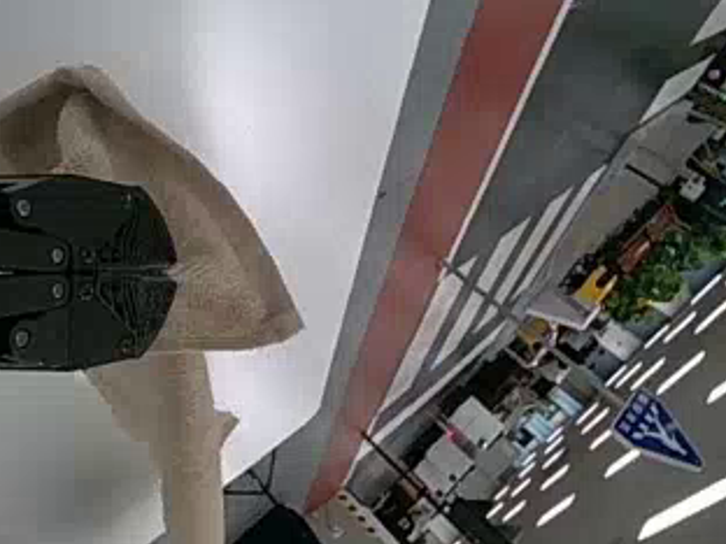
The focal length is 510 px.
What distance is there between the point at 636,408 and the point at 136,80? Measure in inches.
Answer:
About 139.4 in.
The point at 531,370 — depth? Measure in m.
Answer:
About 9.786 m.
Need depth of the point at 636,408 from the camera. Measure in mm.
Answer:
About 3182 mm.
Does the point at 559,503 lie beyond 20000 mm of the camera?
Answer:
No.
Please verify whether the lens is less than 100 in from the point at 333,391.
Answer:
No.
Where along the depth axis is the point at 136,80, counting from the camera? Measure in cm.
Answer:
About 32.6 cm.
